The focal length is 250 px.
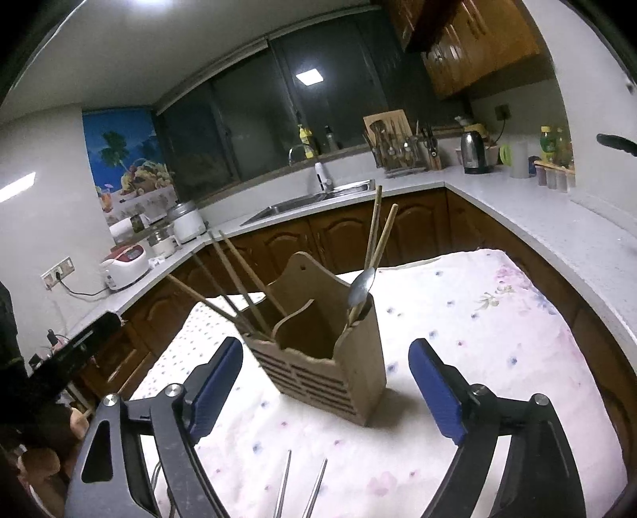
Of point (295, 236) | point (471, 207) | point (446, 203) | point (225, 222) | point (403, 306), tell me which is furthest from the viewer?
point (225, 222)

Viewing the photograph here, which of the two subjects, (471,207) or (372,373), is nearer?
(372,373)

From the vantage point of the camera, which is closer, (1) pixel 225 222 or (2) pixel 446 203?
(2) pixel 446 203

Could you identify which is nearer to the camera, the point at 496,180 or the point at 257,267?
the point at 496,180

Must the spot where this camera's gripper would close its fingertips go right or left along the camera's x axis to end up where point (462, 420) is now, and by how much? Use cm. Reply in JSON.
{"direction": "right", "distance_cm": 4.6}

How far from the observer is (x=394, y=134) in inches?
47.66

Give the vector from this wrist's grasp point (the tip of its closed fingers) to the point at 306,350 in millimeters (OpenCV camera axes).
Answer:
(-18, 41, 110)

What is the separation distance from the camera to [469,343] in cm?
27.1

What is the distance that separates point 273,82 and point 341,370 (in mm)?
1915

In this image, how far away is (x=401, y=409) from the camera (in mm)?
231

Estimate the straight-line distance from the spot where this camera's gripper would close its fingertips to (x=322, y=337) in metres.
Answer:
0.13

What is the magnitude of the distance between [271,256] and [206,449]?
1133 millimetres

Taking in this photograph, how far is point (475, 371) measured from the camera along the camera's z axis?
0.23 metres

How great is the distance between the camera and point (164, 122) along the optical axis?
157.0cm

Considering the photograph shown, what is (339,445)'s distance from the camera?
0.700ft

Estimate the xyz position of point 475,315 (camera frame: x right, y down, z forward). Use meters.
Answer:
(0.225, 0.063, 0.305)

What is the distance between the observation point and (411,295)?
0.40m

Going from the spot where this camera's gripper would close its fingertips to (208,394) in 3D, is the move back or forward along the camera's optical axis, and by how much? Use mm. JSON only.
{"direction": "back", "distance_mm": 52}

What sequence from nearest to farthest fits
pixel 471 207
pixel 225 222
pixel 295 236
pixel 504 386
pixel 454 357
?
pixel 504 386 → pixel 454 357 → pixel 471 207 → pixel 295 236 → pixel 225 222

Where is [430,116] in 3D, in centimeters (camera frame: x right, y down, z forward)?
(73.6, -106.5, 130.6)

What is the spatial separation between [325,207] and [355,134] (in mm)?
748

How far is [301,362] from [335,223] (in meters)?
1.00

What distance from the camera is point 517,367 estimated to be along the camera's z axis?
205 millimetres

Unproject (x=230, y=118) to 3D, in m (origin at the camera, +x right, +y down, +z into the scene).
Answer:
(-0.711, -1.196, 1.526)

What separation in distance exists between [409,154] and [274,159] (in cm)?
94.7

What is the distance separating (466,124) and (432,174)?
571 millimetres

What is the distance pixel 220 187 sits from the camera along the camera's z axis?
1789mm
